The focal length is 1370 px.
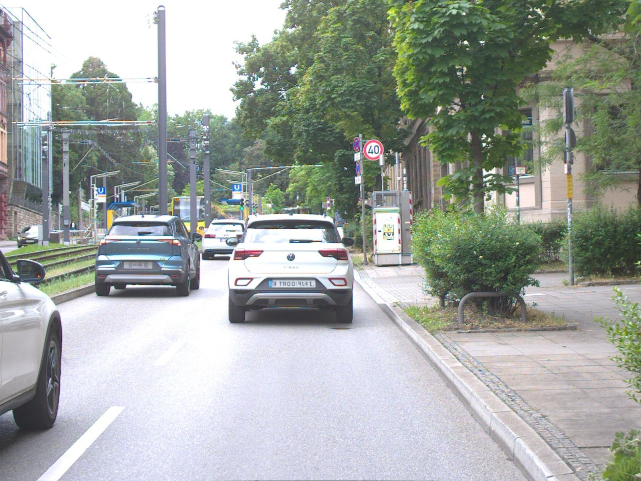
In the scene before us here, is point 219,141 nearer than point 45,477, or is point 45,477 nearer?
point 45,477

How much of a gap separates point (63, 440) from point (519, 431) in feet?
10.0

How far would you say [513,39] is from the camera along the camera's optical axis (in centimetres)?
1665

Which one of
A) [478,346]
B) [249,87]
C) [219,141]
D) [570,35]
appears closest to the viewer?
[478,346]

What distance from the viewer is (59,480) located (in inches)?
311

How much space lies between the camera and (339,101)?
40041mm

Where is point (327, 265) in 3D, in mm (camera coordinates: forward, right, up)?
(18438, 90, -341)

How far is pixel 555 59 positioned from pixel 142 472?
10.8 metres

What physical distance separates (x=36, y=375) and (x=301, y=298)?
31.6 ft

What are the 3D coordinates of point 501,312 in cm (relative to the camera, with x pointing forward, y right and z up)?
(1604, 212, -84)

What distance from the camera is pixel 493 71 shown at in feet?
54.9

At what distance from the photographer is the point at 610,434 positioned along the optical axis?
8.53 meters

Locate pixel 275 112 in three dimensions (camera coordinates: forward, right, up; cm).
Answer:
(6039, -197, 558)

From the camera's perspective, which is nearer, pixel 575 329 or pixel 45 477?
pixel 45 477

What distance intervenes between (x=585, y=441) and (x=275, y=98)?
52.1 m

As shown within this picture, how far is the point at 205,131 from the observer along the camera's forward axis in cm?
7761

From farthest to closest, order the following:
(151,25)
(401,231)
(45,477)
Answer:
(151,25), (401,231), (45,477)

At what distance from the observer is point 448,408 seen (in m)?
10.9

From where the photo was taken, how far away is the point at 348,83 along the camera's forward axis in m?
39.6

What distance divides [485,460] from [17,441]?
3002 millimetres

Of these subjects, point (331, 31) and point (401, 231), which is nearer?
point (401, 231)

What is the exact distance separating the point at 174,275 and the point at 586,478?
18.3m

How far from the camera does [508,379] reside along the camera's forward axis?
37.7ft
